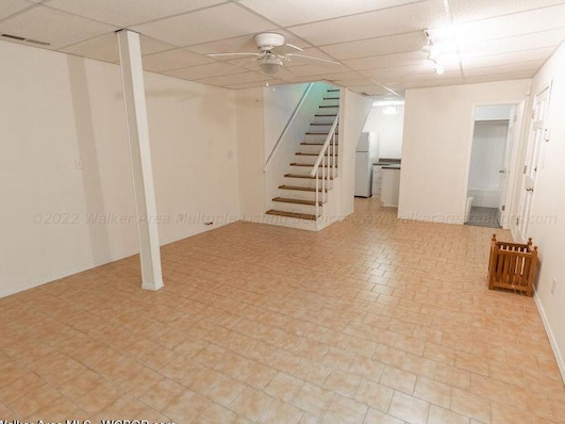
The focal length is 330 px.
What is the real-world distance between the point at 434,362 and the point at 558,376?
740 millimetres

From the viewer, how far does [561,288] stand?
7.47 feet

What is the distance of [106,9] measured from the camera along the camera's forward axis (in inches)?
93.7

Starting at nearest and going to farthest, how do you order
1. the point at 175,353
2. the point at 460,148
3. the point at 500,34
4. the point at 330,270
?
the point at 175,353, the point at 500,34, the point at 330,270, the point at 460,148

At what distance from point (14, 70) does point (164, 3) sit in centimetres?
193

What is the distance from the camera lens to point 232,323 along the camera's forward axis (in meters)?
2.72

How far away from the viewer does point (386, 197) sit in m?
7.44

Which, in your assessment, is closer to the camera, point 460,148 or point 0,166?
point 0,166

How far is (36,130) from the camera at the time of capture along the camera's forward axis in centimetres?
337

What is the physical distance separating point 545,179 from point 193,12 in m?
3.54

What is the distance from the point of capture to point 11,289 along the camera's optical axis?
3309 millimetres

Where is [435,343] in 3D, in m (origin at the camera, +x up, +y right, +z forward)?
(-0.98, 1.14, 2.37)

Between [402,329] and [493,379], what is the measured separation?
685 millimetres

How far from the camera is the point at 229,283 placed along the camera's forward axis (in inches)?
137

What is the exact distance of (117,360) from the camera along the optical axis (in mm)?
2285

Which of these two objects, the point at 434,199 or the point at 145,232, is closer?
the point at 145,232

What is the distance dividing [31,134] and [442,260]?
4.76m

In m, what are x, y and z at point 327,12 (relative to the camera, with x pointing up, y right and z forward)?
(1.42, 0.32, 2.33)

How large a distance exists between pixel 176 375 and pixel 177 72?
12.4 feet

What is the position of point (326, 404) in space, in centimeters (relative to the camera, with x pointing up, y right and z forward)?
(-111, 25, 184)

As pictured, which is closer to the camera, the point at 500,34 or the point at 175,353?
the point at 175,353

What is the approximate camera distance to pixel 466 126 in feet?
17.7

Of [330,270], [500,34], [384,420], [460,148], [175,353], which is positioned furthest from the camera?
[460,148]
